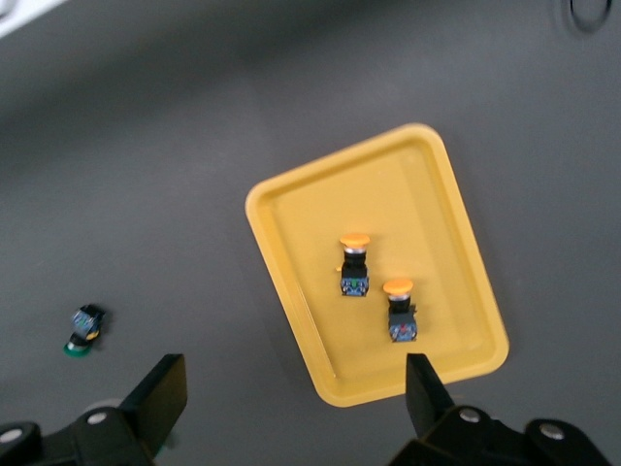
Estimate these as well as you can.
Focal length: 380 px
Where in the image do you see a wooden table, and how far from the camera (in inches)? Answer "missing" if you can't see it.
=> missing
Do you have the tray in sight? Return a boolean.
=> True
